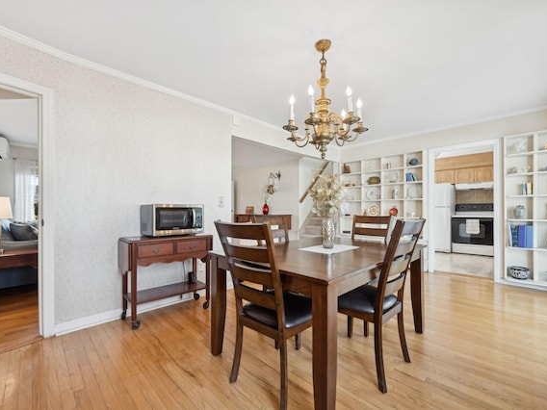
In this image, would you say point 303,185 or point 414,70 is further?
point 303,185

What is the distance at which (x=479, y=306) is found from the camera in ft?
9.22

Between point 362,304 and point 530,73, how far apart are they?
2.87 meters

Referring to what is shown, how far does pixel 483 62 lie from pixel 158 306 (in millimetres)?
3888

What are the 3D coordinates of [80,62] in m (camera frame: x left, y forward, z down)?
(1.68, 2.30, -1.24)

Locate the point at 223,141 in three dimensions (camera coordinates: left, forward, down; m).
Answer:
(0.64, 3.39, -0.81)

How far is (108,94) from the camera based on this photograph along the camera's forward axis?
2.47 meters

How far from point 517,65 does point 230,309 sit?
11.8 feet

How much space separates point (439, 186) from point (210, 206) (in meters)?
5.20

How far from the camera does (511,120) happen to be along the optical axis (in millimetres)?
3670

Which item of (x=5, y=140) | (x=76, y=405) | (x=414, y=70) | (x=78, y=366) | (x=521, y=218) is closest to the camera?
(x=76, y=405)

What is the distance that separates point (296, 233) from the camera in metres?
5.81

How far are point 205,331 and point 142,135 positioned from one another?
6.50 feet

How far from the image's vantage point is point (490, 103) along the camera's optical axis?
3275 mm

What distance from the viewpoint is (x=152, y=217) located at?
2.41 metres

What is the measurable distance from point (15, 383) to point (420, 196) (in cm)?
520

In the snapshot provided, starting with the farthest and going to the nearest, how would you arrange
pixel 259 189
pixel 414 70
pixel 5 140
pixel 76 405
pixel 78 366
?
1. pixel 259 189
2. pixel 5 140
3. pixel 414 70
4. pixel 78 366
5. pixel 76 405

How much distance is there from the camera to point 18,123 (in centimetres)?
404

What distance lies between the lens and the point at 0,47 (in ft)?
6.39

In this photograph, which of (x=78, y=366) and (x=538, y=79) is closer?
(x=78, y=366)

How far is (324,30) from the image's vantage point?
1.92m

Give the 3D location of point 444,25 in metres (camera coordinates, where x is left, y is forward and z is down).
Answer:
(-1.21, 1.87, -1.28)

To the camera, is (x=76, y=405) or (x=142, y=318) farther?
(x=142, y=318)
